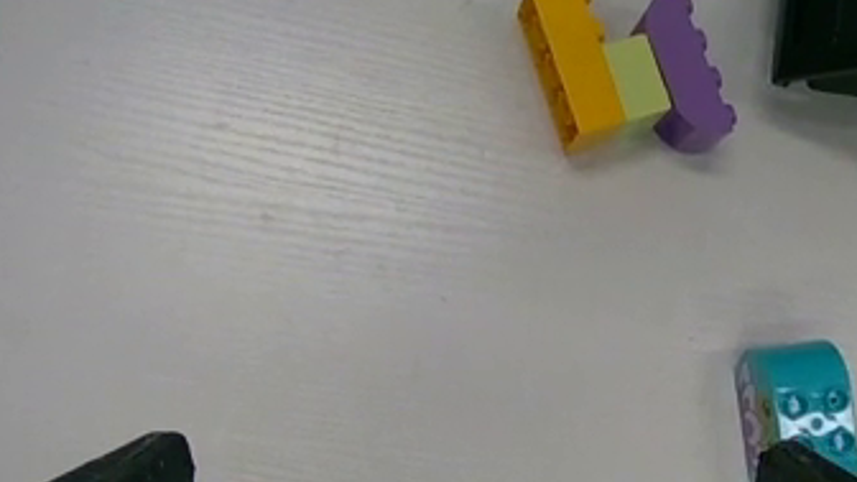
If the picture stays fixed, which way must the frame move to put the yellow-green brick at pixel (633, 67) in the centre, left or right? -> right
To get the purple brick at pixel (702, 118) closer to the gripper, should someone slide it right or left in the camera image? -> left
